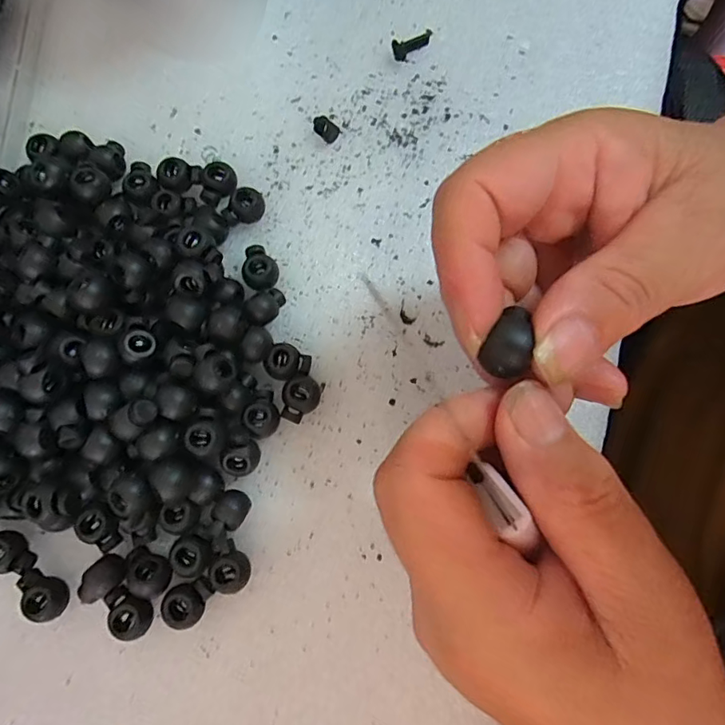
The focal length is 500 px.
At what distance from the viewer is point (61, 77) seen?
9.78 inches

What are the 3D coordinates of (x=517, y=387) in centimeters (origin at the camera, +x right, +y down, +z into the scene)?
(3.8, 0.6, 12.3)

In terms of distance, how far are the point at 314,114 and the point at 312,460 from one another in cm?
16.6

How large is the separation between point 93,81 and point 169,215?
9.2cm

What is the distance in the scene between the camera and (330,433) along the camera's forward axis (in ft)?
0.703

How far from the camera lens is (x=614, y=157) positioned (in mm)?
131

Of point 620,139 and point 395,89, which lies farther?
point 395,89

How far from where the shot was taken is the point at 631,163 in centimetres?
13.2

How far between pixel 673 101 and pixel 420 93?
0.454 meters

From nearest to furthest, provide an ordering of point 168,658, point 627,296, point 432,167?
point 627,296
point 168,658
point 432,167

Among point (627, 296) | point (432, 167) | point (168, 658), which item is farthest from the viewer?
point (432, 167)

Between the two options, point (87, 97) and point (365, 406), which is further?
point (87, 97)

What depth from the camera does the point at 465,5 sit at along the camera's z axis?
0.850ft

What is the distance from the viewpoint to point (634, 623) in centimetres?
11.2

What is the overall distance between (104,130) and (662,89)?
0.275 meters

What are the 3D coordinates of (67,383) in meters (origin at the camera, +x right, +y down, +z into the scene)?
(-0.113, 0.008, 0.192)

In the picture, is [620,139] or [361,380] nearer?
[620,139]

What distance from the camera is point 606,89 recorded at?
24.9cm

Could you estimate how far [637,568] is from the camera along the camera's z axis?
0.370 ft

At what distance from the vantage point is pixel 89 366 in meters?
0.190

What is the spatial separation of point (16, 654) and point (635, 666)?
0.218 meters

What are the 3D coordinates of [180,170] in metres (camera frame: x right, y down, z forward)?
(-0.083, -0.088, 0.230)

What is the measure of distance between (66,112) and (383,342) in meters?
0.193
